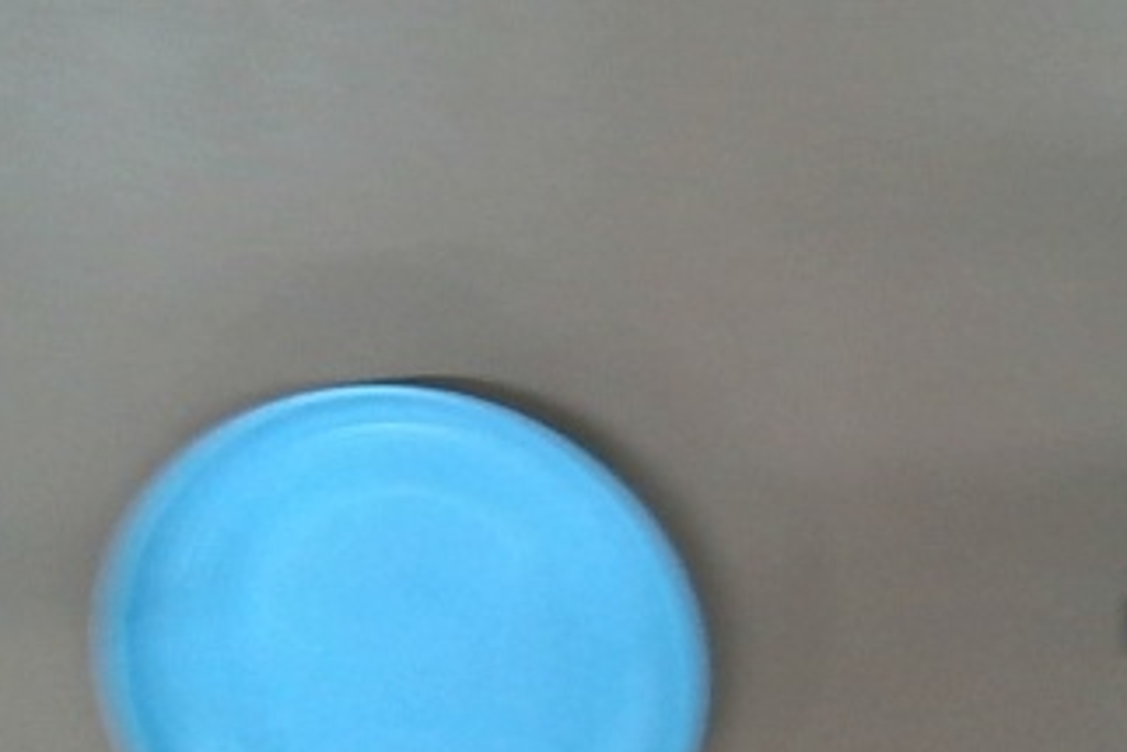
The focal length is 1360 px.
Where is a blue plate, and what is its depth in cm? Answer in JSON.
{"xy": [400, 645], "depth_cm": 47.2}
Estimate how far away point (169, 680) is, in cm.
47.0
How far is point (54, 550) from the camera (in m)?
0.468
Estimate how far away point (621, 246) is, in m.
0.431
